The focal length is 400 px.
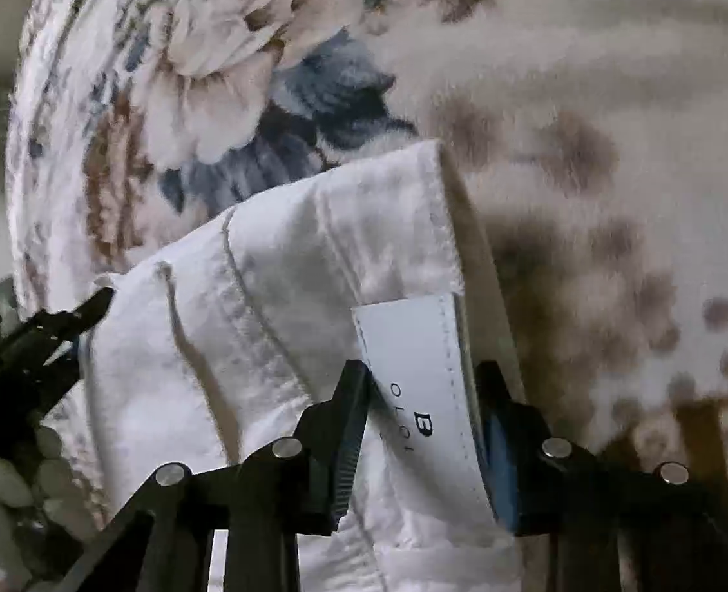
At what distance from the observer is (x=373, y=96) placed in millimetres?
180

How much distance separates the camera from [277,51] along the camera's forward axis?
211 mm

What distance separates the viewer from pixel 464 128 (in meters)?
0.159

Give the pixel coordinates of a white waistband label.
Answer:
(424, 381)

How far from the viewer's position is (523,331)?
0.521ft

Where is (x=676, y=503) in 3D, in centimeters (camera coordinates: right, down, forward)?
(5.7, 4.2, 5.1)

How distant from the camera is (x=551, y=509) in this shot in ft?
0.205

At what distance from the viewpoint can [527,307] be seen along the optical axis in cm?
15.7

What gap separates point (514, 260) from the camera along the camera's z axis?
0.157 metres

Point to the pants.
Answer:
(295,296)

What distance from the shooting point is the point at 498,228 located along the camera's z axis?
15.8 cm

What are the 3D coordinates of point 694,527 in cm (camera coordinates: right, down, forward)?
(5.8, 4.6, 4.5)
